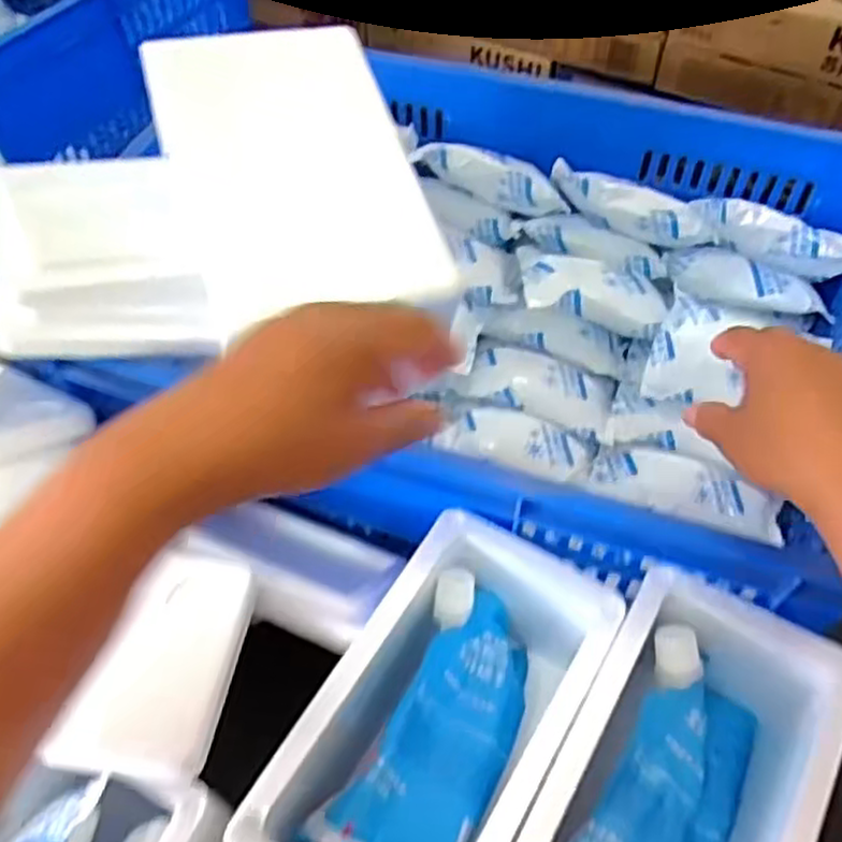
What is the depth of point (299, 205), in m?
0.50
